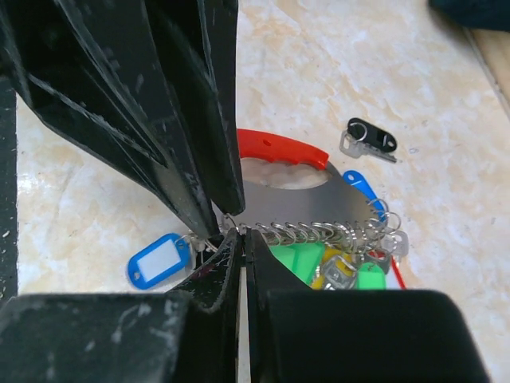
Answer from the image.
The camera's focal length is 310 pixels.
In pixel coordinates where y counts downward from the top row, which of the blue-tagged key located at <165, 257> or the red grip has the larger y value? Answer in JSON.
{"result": "the blue-tagged key"}

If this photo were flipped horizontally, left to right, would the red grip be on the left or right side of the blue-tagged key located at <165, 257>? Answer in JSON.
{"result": "left"}

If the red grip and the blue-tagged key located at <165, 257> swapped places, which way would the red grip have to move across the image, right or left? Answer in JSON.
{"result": "left"}

